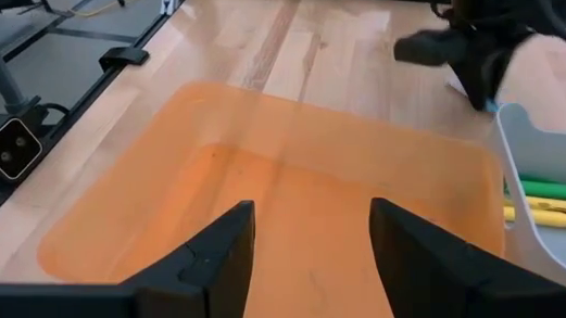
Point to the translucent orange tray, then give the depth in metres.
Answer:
(253,188), 0.309 metres

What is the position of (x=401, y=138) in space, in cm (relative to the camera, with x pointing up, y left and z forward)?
(1.7, -9.7, 28.9)

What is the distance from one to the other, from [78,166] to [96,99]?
10.2cm

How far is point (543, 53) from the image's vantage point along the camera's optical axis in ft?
1.443

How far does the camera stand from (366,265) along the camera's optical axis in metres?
0.262

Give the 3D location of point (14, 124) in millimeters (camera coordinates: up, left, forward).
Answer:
(30, 235, 298)

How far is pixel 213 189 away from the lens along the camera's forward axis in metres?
0.308

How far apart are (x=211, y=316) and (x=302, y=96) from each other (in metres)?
0.347

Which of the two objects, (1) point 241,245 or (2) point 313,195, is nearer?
(1) point 241,245

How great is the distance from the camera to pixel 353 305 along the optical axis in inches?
9.55

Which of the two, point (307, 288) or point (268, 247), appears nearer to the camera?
point (307, 288)

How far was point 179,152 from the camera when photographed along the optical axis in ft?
1.107

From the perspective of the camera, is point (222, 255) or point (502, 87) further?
point (502, 87)

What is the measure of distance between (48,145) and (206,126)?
157 millimetres

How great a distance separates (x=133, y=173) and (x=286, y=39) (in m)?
0.278

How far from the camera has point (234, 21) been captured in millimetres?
506

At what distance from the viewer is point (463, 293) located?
61mm

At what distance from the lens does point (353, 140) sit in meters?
0.311
